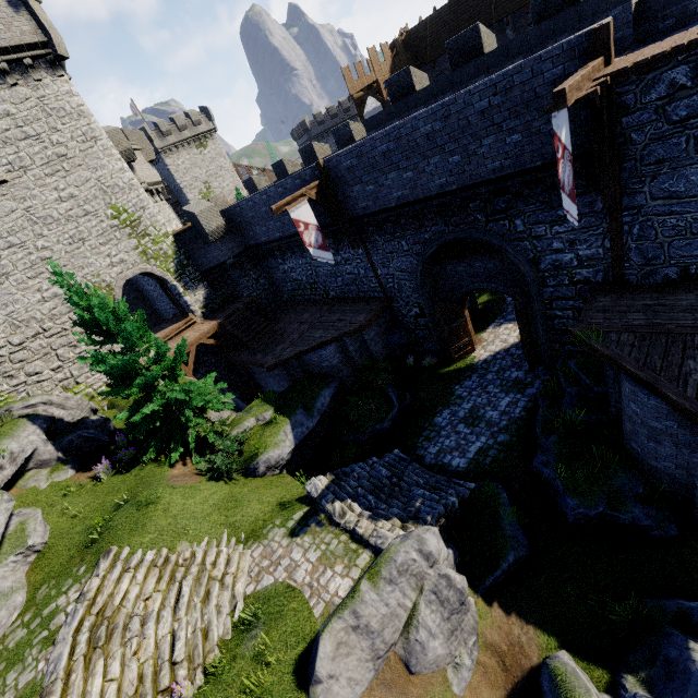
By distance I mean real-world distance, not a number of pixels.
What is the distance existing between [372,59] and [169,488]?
33.6 metres

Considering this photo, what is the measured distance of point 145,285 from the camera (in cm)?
2470

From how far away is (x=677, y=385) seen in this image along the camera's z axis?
25.5ft

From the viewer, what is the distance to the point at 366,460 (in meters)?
13.0

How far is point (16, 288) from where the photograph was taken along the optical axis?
16188 millimetres

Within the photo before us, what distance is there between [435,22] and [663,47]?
3318 centimetres

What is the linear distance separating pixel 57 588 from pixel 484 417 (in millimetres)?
14544

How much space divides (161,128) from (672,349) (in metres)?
59.2

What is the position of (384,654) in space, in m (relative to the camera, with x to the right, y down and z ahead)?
(0.72, 6.22, 7.10)

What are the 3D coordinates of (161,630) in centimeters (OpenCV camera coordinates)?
(-447, 673, 834)

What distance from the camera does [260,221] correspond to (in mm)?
20125

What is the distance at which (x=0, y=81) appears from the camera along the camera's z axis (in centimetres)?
1535

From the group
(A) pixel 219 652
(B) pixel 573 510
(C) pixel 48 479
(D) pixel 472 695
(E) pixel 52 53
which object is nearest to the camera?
(D) pixel 472 695

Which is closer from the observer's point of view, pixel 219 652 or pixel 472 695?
pixel 472 695

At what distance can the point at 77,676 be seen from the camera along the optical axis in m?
7.34

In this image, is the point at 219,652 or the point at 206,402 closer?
the point at 219,652

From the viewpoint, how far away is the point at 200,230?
20516 millimetres

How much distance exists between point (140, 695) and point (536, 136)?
54.2 feet

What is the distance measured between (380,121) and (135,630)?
1984cm

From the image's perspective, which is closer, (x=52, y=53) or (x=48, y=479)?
(x=48, y=479)

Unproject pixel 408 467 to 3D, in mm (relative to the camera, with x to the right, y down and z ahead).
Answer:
(2148, 4275, 12609)

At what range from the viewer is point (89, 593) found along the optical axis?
8766mm

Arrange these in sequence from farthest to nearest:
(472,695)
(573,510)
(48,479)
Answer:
1. (48,479)
2. (573,510)
3. (472,695)
